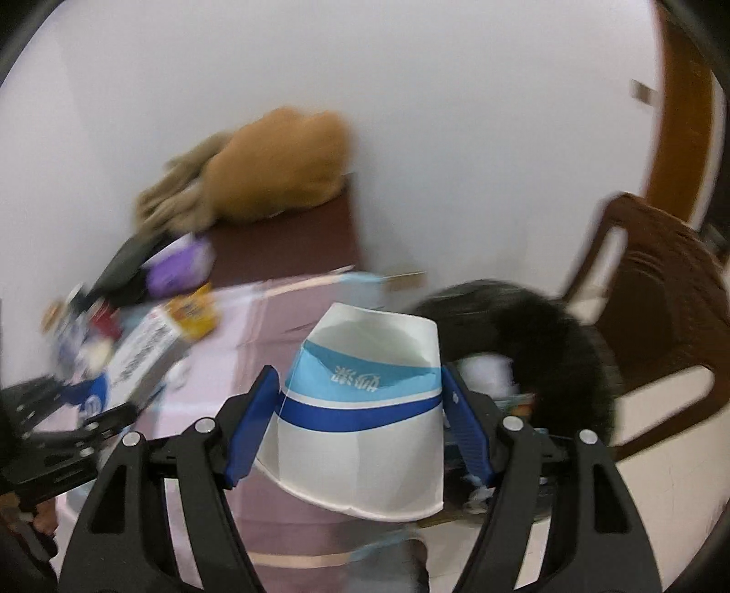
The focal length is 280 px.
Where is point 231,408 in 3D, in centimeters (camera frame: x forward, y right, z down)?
(8.3, -4.4, 3.8)

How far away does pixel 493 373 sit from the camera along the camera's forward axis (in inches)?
12.06

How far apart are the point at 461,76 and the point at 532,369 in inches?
30.05

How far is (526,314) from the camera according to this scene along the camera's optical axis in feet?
0.915

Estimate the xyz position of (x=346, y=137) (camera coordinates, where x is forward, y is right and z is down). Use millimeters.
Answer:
(624, -39, -398)

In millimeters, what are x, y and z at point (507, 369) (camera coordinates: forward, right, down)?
(311, 183, 91)

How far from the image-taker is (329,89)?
23.70 inches

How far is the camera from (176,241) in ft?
1.594

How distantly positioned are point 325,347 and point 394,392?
3.3cm

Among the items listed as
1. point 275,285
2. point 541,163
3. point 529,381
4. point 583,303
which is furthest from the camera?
point 583,303

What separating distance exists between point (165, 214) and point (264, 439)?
31.99 inches

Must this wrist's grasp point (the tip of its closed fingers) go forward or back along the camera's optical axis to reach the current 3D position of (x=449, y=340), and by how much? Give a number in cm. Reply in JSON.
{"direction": "forward", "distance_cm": 17.4}

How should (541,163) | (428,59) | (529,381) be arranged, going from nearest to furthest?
(529,381) → (428,59) → (541,163)

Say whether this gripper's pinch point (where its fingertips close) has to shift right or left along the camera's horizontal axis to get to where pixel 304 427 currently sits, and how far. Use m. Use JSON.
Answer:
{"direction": "left", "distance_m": 0.024}

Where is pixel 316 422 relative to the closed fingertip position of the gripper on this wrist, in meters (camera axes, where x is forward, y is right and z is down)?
(-0.026, -0.019, 0.013)

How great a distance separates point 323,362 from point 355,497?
5.8 centimetres

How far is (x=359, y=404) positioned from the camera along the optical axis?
4.09 inches

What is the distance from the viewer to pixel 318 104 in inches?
24.95

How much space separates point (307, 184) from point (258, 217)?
15.8 centimetres

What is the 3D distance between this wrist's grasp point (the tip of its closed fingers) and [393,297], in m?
1.090

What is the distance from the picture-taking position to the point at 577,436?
6.2cm

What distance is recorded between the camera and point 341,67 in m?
0.556

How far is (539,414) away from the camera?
275 mm

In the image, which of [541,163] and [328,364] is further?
[541,163]

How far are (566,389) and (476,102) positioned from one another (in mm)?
783

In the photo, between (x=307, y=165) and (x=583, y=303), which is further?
(x=583, y=303)
